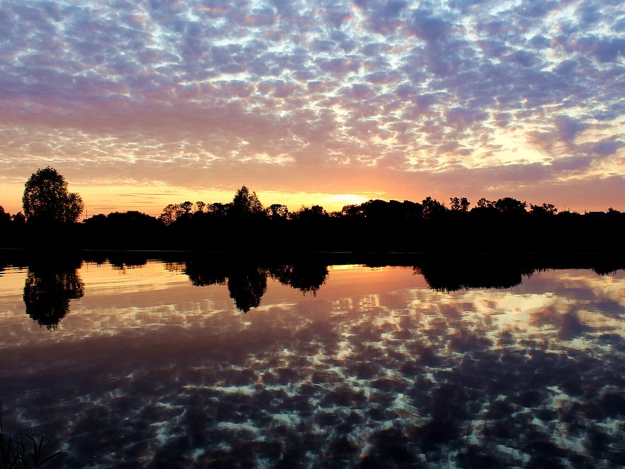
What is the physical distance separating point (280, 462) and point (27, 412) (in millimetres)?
7601

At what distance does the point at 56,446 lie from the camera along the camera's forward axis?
10.9 metres

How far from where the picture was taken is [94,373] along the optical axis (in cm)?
1624

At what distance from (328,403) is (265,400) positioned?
183 cm

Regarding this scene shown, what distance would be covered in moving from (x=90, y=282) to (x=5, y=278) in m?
9.87

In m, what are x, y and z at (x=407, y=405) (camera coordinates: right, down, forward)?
(2.67, 4.78, 12.51)

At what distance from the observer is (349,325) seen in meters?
22.8

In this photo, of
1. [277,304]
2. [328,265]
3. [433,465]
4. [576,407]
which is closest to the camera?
[433,465]

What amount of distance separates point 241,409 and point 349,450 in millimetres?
3724

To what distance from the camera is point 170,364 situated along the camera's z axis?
17124 mm

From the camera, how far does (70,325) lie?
23.8 m

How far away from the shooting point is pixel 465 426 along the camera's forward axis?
11106mm

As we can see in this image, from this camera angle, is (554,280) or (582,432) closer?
(582,432)

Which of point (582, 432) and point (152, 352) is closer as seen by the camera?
point (582, 432)

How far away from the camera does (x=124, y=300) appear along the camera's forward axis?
104ft

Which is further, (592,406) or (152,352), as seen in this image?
(152,352)

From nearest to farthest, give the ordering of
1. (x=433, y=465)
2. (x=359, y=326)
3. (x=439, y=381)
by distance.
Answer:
(x=433, y=465) < (x=439, y=381) < (x=359, y=326)

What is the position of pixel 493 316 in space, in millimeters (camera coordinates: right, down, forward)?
(9904, 4486, 23886)

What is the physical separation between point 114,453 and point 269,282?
101 ft

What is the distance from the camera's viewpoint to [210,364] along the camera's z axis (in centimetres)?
1687

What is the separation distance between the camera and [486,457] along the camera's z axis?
9.62m

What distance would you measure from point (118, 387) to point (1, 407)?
290 centimetres

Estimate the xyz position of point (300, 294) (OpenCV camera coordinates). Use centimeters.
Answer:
(-80, 446, 3373)
